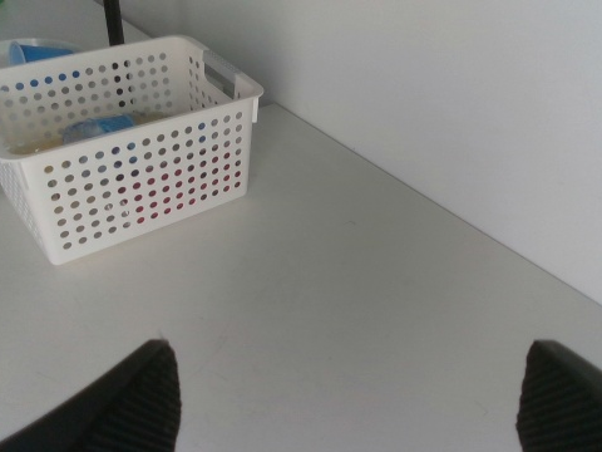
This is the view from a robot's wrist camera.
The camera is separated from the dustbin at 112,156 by 54.2 centimeters.
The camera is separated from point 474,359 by 54.0 centimeters.
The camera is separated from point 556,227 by 61.3 centimeters.
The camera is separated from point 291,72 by 83.4 centimeters.
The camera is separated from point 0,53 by 83.8 centimeters.
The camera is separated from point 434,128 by 68.0 centimeters.
